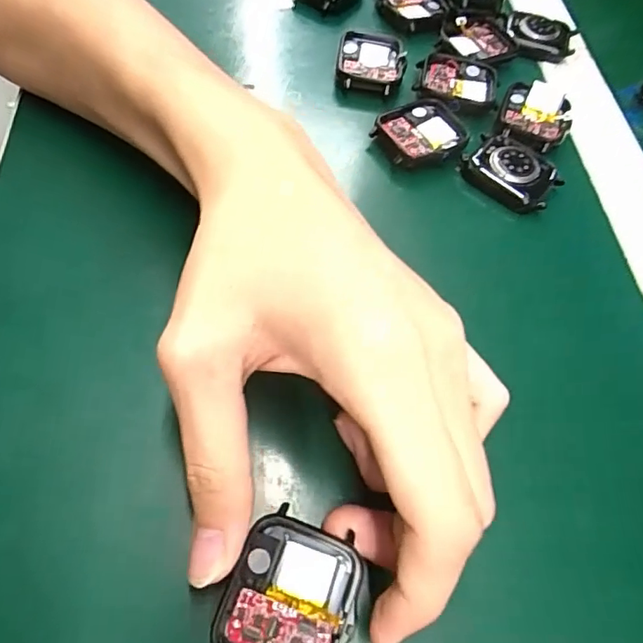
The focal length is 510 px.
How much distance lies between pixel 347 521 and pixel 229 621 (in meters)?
0.046

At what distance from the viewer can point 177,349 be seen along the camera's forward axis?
0.147 m

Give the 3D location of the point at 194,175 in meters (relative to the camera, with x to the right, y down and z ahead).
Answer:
(-0.045, -0.051, 0.178)

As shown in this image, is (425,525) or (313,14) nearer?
(425,525)

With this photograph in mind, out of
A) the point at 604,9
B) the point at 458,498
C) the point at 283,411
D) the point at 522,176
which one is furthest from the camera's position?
the point at 604,9

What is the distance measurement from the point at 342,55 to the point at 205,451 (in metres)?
0.241

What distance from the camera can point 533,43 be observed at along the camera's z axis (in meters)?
0.318

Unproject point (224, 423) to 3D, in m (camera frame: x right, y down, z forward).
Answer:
(-0.029, 0.030, 0.150)

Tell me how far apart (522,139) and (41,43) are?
23.3 cm

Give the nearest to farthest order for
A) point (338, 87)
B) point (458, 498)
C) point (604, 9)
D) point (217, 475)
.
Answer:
point (458, 498), point (217, 475), point (338, 87), point (604, 9)

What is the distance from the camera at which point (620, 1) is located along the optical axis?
1.174 metres

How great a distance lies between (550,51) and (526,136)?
3.54 inches

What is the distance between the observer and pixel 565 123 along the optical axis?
28.1 centimetres

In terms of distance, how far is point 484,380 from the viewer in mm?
183

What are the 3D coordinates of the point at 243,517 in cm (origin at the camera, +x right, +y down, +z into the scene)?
(-2.3, 5.7, 14.7)

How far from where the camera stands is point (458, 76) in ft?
0.971

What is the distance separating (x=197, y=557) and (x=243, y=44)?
0.281m

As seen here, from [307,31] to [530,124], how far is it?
0.145 meters

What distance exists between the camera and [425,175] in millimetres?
261

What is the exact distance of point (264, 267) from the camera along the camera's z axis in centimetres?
15.2

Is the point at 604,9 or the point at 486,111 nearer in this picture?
the point at 486,111

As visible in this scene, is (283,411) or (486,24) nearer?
(283,411)

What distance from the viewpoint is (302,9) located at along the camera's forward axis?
0.317 m
